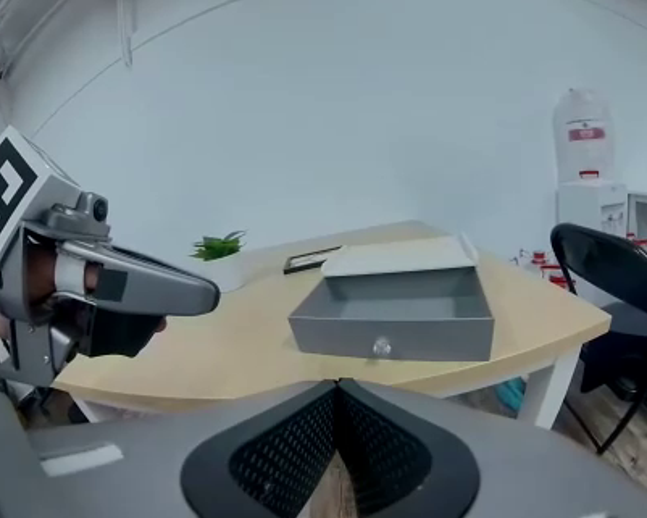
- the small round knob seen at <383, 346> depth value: 10 in
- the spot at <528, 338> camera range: 9 in
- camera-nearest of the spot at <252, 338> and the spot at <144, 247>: The spot at <252, 338>
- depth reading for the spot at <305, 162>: 44 in
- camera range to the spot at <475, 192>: 42 in
